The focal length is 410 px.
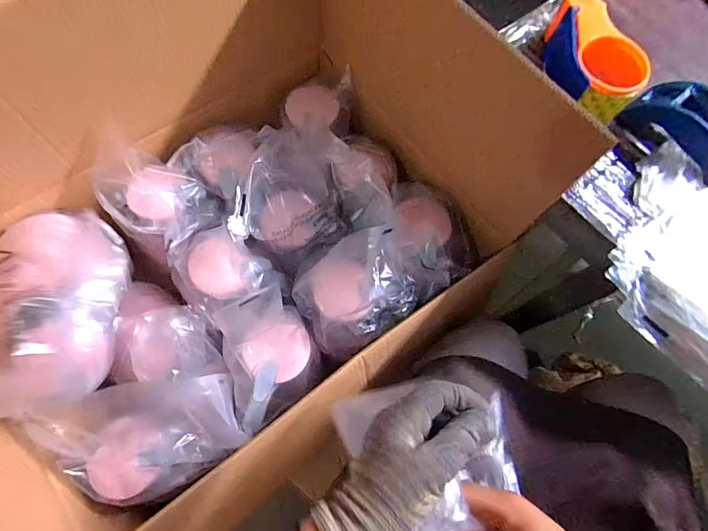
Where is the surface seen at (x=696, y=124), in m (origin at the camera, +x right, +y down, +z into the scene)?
(0.374, -0.154, 0.467)

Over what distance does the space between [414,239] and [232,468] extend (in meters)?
0.38

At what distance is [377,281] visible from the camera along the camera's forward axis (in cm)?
49.6

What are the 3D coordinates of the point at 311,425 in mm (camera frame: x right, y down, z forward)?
(-55, 204, 520)

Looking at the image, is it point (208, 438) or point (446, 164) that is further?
point (446, 164)

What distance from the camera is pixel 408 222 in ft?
1.97

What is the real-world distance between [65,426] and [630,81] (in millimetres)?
735

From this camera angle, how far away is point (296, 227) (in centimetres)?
57.5

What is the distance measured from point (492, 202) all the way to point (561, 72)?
17.2 cm

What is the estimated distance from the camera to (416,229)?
59.3 centimetres

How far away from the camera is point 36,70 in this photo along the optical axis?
0.45 metres

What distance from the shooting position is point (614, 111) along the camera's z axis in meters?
0.48

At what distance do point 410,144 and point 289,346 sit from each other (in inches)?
14.47

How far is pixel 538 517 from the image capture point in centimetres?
30.8

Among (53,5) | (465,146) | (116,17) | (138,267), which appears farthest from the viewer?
(138,267)

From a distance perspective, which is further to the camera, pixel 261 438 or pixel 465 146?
pixel 465 146

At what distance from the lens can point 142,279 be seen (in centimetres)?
65.1

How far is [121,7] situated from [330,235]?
0.37 metres

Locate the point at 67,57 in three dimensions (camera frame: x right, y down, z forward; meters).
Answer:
(-0.325, -0.235, 0.458)

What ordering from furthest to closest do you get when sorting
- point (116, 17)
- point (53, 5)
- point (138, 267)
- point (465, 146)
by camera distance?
point (138, 267) > point (465, 146) > point (116, 17) > point (53, 5)

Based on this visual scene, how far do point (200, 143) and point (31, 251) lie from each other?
26.1 cm

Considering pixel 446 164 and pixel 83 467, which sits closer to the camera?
pixel 83 467

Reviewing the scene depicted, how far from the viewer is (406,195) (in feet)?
2.06
